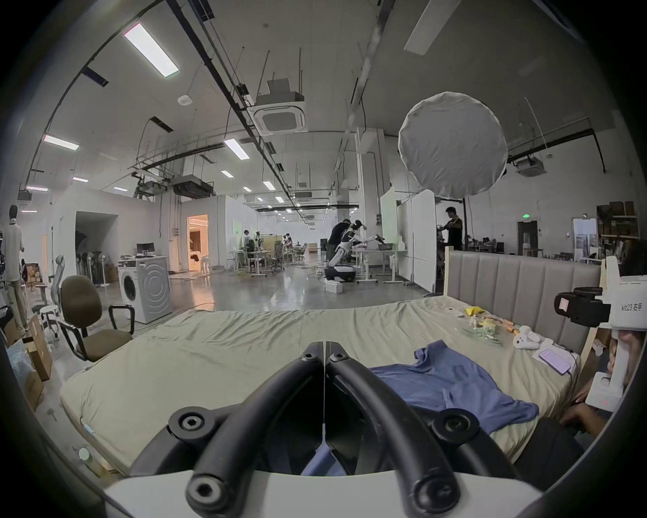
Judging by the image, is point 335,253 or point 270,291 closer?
point 270,291

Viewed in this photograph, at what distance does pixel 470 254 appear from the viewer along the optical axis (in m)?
1.014

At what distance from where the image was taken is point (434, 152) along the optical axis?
109.8 cm

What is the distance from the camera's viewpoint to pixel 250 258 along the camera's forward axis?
5.996m

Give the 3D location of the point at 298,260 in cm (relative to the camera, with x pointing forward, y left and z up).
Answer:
(708.9, 93.2, -2.3)

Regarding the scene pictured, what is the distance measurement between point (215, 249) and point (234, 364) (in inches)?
277.41

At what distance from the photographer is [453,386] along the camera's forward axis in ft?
1.301

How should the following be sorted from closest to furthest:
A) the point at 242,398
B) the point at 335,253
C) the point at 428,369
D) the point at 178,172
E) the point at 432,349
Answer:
the point at 242,398
the point at 428,369
the point at 432,349
the point at 335,253
the point at 178,172

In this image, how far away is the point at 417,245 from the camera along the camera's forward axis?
3.353m

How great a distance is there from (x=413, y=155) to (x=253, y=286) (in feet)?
13.376

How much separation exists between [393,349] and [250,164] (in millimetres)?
8139

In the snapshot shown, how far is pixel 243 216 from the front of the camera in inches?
290.59

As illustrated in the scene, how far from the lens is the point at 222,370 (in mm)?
542

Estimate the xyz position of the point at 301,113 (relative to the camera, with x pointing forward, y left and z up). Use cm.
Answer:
(275.1, 40.3, 259.0)

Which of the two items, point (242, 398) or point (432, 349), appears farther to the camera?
point (432, 349)

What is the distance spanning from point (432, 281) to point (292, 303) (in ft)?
7.556

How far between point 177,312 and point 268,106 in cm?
362.5

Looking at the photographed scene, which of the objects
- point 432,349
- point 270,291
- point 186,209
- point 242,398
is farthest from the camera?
point 186,209

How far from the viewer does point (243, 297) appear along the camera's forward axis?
3.318 metres

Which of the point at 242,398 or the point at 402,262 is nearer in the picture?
the point at 242,398

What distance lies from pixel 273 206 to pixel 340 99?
15.455 ft

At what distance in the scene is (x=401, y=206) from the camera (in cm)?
411.2

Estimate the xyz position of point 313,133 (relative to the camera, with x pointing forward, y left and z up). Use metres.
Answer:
(5.971, 0.370, 4.559)
